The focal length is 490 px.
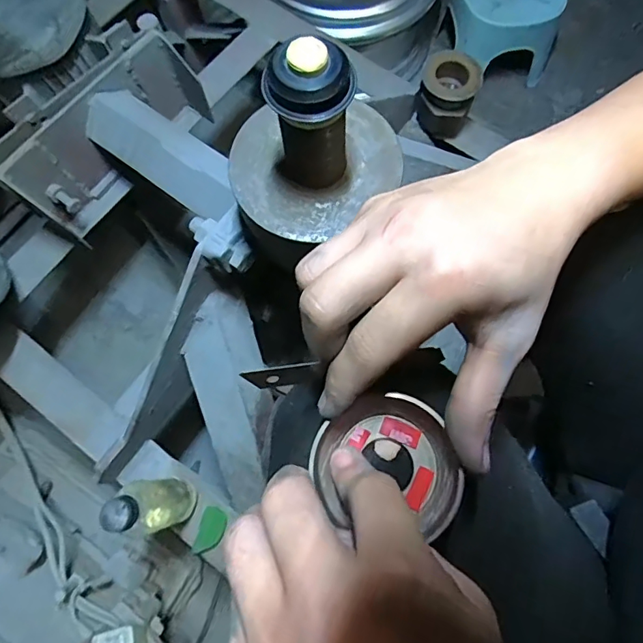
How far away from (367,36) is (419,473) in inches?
37.65

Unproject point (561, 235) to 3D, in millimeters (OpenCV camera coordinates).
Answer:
(101, -37, 198)

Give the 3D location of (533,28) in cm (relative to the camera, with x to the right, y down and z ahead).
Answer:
(43.6, -60.2, 93.6)

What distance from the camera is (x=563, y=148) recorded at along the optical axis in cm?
22.6

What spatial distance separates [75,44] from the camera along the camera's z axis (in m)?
0.617

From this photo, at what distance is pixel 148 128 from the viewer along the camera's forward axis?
24.70 inches

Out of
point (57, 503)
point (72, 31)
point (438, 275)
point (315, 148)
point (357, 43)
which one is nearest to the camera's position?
point (438, 275)

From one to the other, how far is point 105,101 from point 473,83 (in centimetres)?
51.1

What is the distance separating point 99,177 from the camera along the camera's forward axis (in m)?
0.746

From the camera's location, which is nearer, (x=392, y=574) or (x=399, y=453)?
(x=392, y=574)

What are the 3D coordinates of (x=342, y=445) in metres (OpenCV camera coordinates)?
(0.011, 0.057, 0.233)

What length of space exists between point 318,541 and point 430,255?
0.104 m

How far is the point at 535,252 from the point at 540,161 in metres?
0.062

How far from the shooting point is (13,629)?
21.06 inches

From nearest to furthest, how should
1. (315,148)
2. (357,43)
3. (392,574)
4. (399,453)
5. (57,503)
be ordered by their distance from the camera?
(392,574), (399,453), (315,148), (57,503), (357,43)

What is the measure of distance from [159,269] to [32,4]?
1.804 feet

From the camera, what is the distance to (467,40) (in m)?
0.970

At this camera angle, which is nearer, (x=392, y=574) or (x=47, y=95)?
(x=392, y=574)

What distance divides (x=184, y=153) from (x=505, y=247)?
53.7 centimetres

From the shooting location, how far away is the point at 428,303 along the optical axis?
0.583ft

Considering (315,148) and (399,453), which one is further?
(315,148)

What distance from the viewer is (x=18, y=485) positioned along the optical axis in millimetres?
743

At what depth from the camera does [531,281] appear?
7.40 inches
